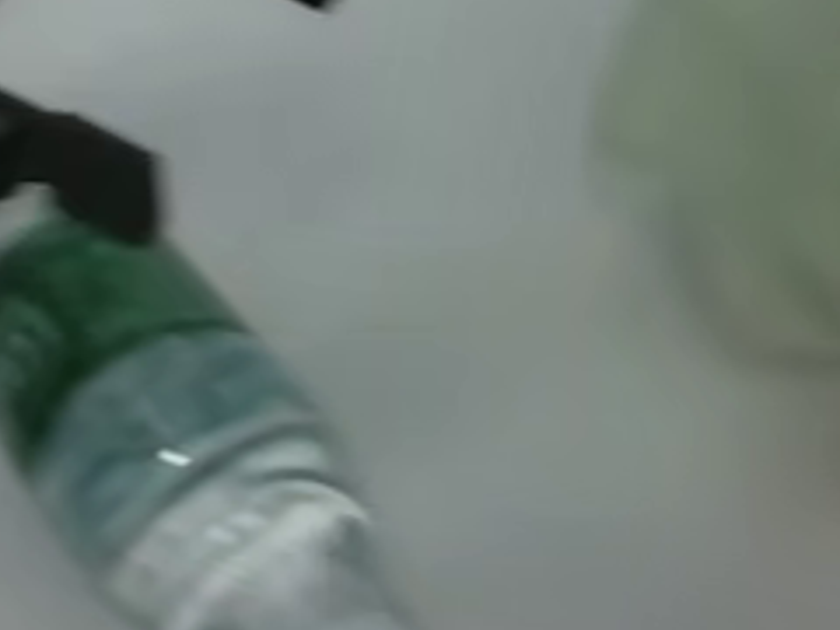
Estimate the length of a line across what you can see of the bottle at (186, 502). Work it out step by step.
Actual size ≈ 5.6 cm
Edge pixels: (91, 579), (310, 404)
Size in the image = √((310 - 91)² + (579 - 404)²) = 280 px
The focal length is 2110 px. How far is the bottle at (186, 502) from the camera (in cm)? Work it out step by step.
Distance from the camera = focal length · actual size / size in the image = 2110 · 5.6 / 280 = 42.2 cm
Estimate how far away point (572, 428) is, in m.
0.469
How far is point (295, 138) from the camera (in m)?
0.569
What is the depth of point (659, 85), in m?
0.489
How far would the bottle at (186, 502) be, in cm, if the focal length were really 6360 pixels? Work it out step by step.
Distance from the camera = focal length · actual size / size in the image = 6360 · 5.6 / 280 = 127.2 cm
